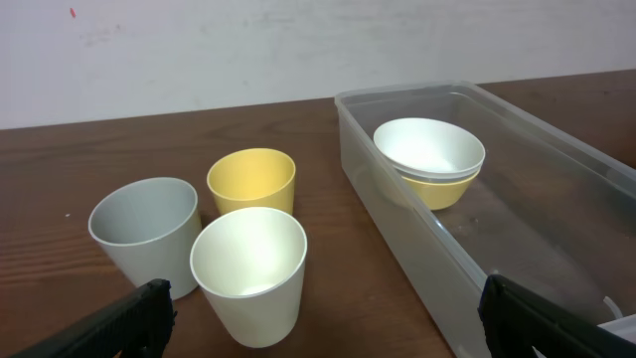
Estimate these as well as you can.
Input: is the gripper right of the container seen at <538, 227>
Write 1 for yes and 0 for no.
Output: 0
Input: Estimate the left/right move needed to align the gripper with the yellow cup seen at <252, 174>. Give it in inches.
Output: 2.6 inches to the left.
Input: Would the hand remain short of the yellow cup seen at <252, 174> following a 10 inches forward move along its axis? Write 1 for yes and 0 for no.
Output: 0
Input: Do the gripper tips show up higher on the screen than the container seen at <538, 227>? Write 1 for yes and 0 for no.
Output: 0.
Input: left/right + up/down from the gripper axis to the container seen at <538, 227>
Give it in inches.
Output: 9.1 inches to the right; 4.8 inches down.
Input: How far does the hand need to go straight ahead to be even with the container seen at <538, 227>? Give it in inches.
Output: 8.3 inches.
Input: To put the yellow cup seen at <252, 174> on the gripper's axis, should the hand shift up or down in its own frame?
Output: Down.
